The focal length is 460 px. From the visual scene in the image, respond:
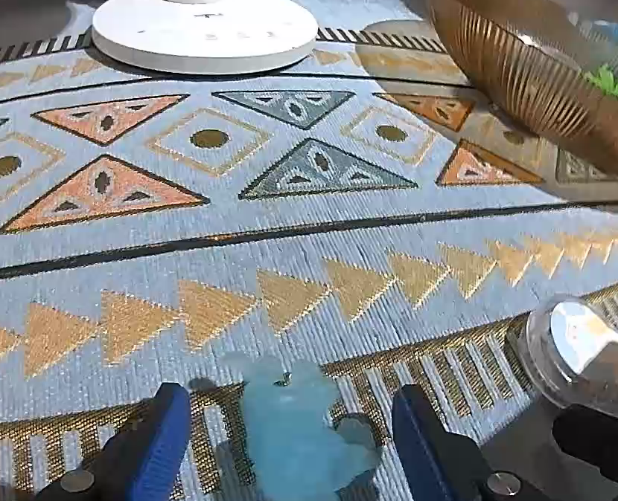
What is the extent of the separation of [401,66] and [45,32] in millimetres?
263

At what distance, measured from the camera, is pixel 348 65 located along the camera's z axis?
0.294 meters

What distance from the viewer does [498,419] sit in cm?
13.9

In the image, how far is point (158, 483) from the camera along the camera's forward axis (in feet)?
0.267

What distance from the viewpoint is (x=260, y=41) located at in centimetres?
25.8

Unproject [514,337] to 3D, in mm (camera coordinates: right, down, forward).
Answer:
(81, 33, 164)

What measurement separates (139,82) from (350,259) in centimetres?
15.9

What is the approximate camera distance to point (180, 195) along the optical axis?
17.9 centimetres

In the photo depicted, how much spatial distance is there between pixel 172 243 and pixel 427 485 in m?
0.119

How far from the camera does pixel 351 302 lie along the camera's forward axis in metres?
0.160

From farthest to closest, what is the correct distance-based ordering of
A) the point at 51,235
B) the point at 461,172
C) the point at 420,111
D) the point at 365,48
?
the point at 365,48, the point at 420,111, the point at 461,172, the point at 51,235

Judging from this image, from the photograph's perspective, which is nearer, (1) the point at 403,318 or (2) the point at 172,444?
(2) the point at 172,444

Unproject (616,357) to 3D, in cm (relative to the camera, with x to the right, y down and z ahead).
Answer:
(12.2, 4.0, 14.8)

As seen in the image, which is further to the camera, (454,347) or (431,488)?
(454,347)

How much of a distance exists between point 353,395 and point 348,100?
182mm

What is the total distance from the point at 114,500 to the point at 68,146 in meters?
0.169

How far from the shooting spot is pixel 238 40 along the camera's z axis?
255 mm

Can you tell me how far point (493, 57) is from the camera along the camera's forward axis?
0.775ft

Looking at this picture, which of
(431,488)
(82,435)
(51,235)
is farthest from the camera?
(51,235)

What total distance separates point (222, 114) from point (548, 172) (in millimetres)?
201

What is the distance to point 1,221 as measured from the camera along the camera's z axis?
0.151 meters

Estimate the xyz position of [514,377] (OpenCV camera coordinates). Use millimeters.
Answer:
(76, 46, 152)

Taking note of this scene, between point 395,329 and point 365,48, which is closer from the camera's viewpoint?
point 395,329
